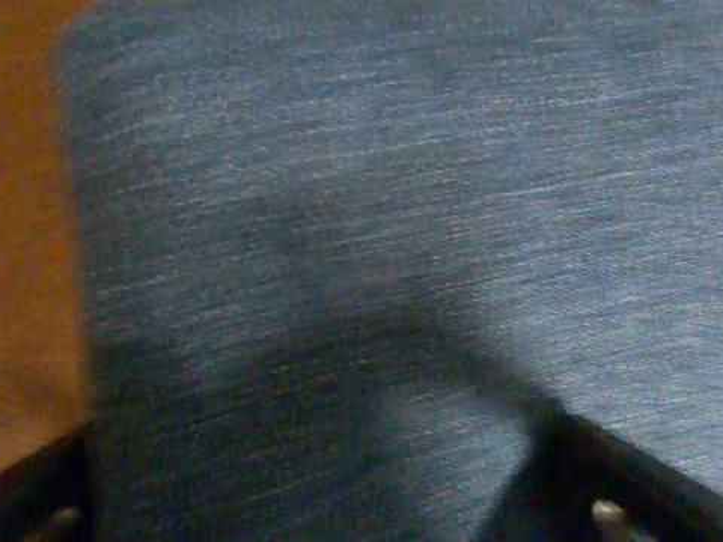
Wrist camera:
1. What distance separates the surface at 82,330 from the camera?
4.7 in
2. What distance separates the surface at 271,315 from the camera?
3.7 in
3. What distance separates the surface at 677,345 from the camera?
4.0 in
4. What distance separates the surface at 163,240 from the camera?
3.8 in
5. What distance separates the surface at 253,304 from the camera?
3.7 in
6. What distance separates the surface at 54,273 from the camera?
4.8 in
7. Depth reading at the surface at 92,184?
3.9 in
